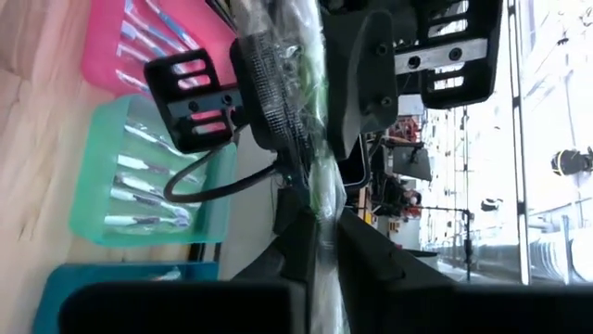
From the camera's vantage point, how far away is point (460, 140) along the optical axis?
385.1 centimetres

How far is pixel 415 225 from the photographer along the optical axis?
3.60 meters

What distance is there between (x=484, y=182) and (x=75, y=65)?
4161 mm

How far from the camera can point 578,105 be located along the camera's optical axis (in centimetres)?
283.9

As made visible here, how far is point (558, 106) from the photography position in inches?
119.56

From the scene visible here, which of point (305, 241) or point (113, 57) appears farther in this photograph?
point (113, 57)

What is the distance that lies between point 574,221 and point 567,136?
817 mm

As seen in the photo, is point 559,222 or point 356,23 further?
point 559,222

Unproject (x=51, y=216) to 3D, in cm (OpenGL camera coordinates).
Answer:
(-28.0, -5.6, -33.8)

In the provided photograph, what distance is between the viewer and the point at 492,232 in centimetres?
350.3

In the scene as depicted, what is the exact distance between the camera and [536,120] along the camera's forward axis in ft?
10.69

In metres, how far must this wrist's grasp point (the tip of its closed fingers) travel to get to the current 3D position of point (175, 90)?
0.12

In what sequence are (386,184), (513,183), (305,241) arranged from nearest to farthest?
(305,241) → (386,184) → (513,183)

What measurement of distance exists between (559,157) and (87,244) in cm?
389.2

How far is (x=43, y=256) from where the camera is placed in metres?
0.33

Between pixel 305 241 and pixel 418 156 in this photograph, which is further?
pixel 418 156

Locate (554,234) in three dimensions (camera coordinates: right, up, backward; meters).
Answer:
(2.562, -0.661, -2.953)

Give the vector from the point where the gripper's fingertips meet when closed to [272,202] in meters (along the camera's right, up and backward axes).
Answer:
(-0.235, -0.306, -2.689)

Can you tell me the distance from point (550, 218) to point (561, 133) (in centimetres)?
86.7

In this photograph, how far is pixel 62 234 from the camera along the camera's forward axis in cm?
35.0

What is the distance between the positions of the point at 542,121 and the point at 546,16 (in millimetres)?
1117

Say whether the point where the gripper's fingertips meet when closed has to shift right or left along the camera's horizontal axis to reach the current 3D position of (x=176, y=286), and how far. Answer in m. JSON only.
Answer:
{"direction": "left", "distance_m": 0.025}

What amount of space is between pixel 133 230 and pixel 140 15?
312 millimetres

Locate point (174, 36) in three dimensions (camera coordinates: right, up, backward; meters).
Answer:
(-0.204, 0.219, -0.498)

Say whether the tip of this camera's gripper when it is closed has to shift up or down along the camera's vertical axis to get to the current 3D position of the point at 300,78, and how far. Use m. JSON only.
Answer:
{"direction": "up", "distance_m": 0.049}

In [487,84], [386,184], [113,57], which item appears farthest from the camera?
[386,184]

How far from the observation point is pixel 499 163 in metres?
3.54
